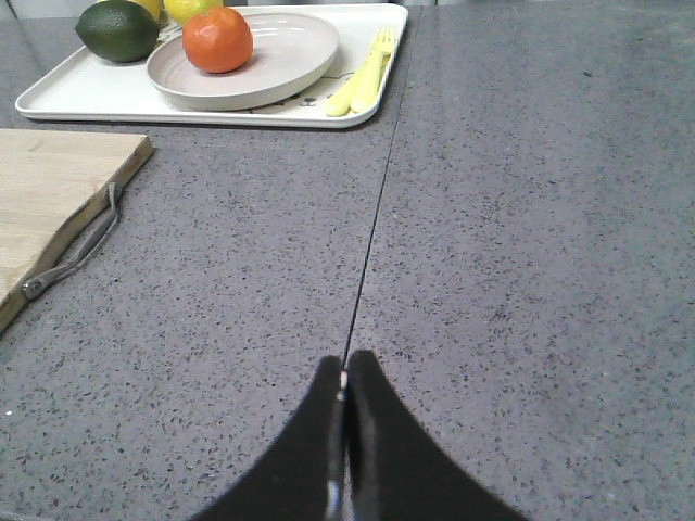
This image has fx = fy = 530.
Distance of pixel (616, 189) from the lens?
~15.0 inches.

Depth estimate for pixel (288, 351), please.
~12.1 inches.

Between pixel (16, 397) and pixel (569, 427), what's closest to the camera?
Pixel (569, 427).

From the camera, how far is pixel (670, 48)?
~20.8 inches.

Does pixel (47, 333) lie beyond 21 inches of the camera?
No.

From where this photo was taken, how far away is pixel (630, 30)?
~22.3 inches.

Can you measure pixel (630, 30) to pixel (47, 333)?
~23.9 inches.

